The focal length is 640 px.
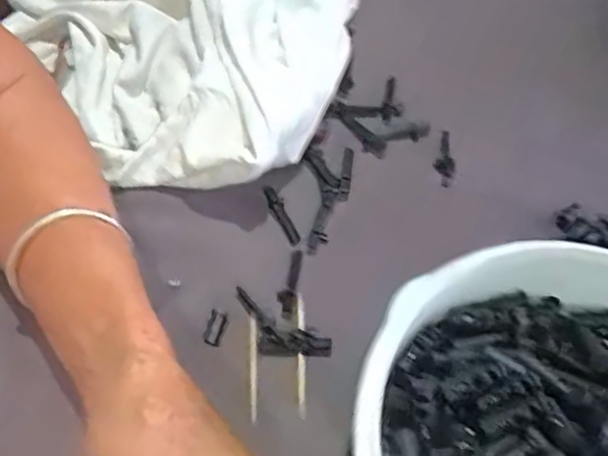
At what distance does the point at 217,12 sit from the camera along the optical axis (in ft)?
1.207

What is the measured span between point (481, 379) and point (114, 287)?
0.499 feet

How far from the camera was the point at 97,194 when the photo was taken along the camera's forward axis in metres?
0.305

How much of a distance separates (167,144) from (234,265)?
7.6cm

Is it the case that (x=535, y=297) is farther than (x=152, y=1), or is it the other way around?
(x=152, y=1)

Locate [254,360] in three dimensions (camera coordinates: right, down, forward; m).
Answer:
(-0.024, 0.064, 0.313)

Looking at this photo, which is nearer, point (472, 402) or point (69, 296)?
point (472, 402)

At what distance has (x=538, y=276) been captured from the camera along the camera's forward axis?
0.282 metres

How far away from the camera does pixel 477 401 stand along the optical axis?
0.801 ft

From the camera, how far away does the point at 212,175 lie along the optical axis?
1.136 feet

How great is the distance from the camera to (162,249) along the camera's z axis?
335mm

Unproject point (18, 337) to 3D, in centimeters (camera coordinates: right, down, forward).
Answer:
(-13.8, 5.3, 30.7)

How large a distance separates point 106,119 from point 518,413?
0.864ft

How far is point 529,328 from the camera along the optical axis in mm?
276

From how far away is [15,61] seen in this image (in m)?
0.312

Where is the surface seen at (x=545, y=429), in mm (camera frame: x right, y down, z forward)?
(87, 73, 238)

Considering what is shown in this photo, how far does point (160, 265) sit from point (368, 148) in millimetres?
140

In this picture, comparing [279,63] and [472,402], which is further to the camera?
[279,63]

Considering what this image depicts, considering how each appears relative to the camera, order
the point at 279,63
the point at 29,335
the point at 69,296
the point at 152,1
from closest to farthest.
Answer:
the point at 69,296, the point at 29,335, the point at 279,63, the point at 152,1

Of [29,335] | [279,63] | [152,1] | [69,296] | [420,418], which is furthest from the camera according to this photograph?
[152,1]

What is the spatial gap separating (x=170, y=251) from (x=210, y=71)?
10.1 cm

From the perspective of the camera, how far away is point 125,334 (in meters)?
0.254
